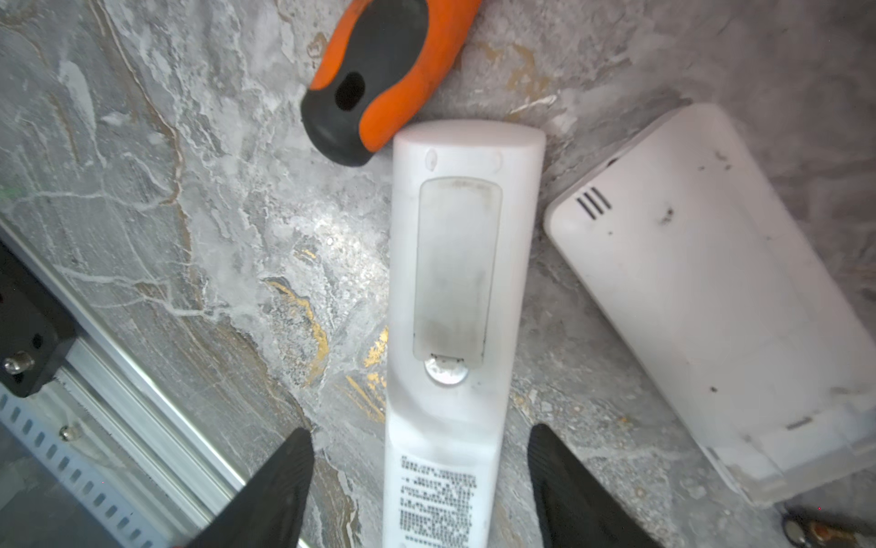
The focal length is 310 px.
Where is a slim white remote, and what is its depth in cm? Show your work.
Pixel: (455, 308)
Opposite edges: (389, 332), (516, 337)
Apparent size = √((516 - 389)² + (337 - 332)²) = 127 px
True size ≈ 4.6 cm
Distance = focal length × true size / apparent size = 310 × 4.6 / 127 = 11.2 cm
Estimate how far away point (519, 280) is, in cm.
10.1
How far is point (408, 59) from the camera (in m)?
0.08
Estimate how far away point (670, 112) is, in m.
0.09
